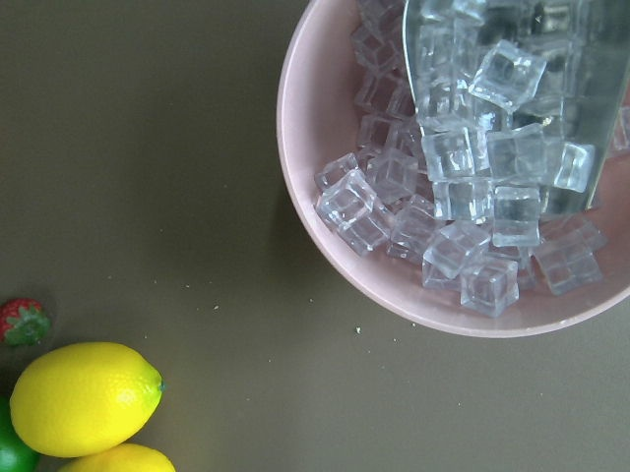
Along the viewing direction, how far away is pixel (x=590, y=420) in centimetres? Digits only. Answer: 30.7
The ice bowl at (x=295, y=177) is less than 40 cm from camera, true? (Y/N) Answer: Y
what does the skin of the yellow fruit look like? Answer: it's bright yellow and slightly dimpled, with a greenish tip at one end.
what depth is pixel (x=75, y=155) at
[centimetres] Digits only. Answer: 31.9
depth from camera for pixel (x=519, y=26)
[centimetres] Digits only. Answer: 21.9
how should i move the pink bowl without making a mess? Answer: keep it level and move slowly
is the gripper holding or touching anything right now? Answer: i can't see any gripper fingers in view, so i can't tell if it's holding anything.
